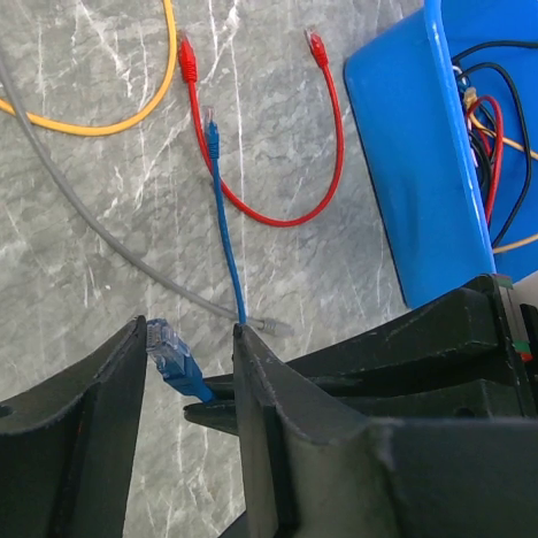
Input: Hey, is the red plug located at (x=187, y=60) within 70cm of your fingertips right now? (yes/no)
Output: Yes.
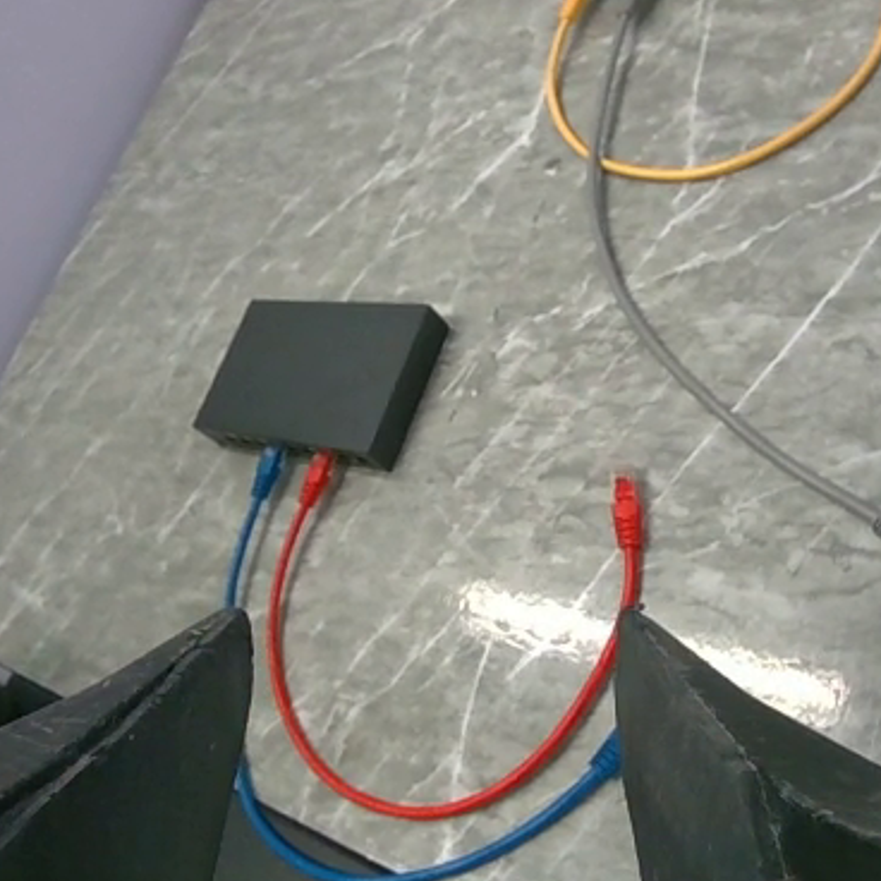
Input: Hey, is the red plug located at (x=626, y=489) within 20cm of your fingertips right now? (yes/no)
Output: No.
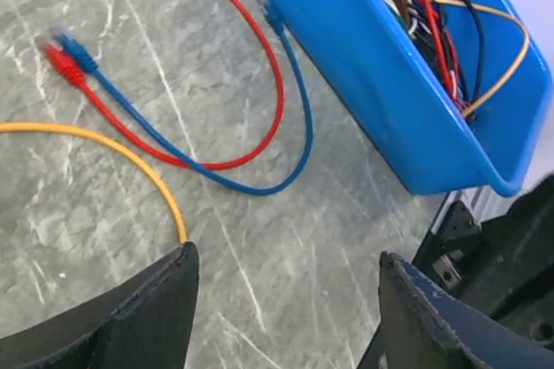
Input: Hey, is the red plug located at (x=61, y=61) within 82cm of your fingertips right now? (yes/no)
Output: Yes.
